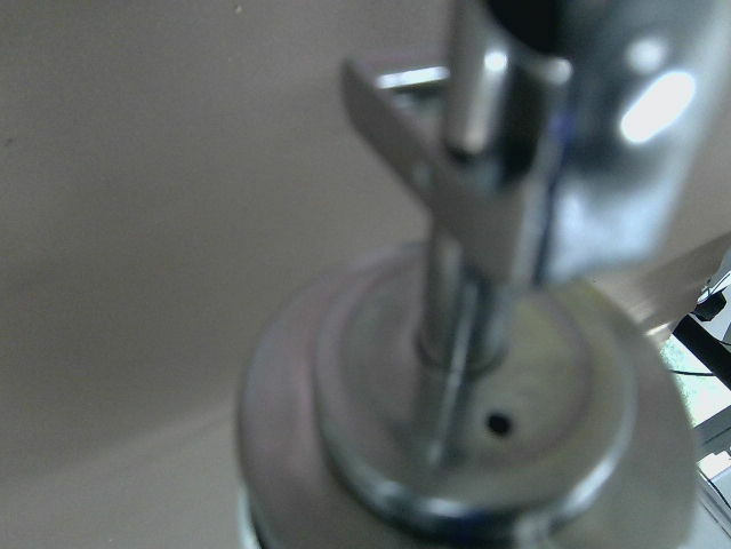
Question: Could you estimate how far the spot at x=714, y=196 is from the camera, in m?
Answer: 0.534 meters

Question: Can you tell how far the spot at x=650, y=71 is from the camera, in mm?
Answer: 69 millimeters

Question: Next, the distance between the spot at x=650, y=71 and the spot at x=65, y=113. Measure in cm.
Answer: 19.8 centimeters

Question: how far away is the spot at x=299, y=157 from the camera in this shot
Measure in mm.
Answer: 260 millimeters

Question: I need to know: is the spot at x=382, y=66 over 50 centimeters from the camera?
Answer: no

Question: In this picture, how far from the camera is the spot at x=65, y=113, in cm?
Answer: 19.5 centimeters

